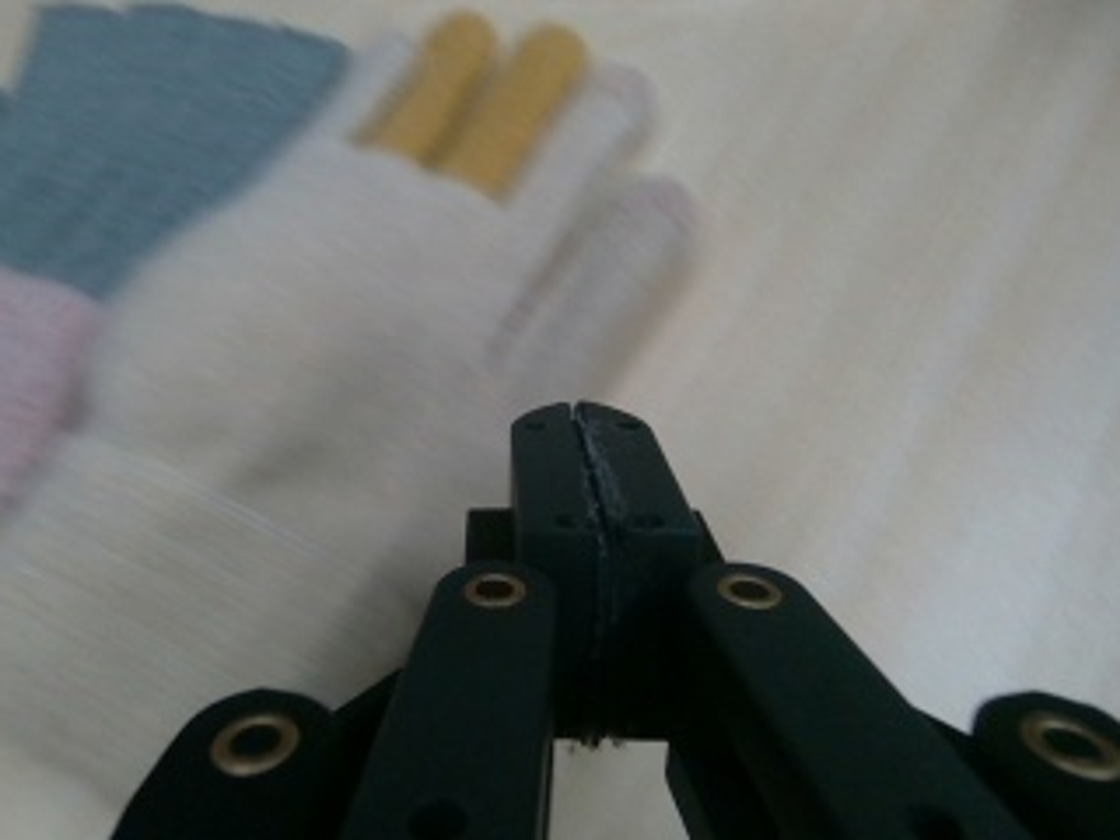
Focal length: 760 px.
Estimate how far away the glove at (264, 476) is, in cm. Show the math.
Physical size ~ 20.0 cm
Edge pixels: (57, 759), (579, 48)
Apparent size = sqrt((579 - 57)**2 + (759 - 48)**2) = 882 px
Depth = focal length * physical size / apparent size = 760 * 20.0 / 882 = 17.2 cm
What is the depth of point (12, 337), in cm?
15.5
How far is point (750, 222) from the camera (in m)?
0.18
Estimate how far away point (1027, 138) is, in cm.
18.7
